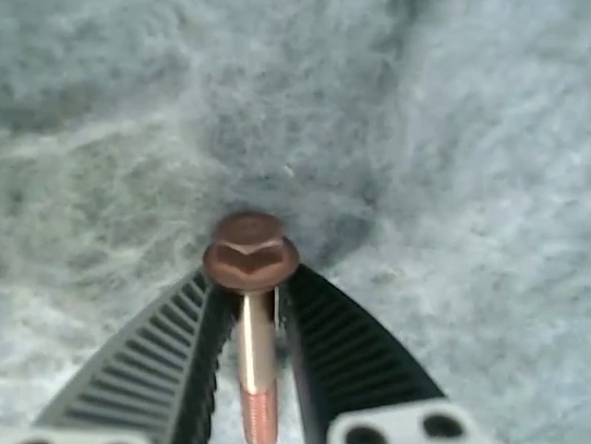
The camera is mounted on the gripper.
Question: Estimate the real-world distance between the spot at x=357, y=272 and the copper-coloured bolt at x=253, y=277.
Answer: 3.4 centimetres

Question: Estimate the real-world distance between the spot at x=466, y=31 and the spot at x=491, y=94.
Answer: 1.5 centimetres

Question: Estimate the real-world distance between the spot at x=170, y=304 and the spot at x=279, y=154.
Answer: 4.1 centimetres

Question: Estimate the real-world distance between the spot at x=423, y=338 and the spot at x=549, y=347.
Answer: 3.9 centimetres

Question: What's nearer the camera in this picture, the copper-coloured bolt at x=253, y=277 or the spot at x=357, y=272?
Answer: the copper-coloured bolt at x=253, y=277

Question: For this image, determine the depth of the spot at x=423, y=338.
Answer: 14.1 centimetres

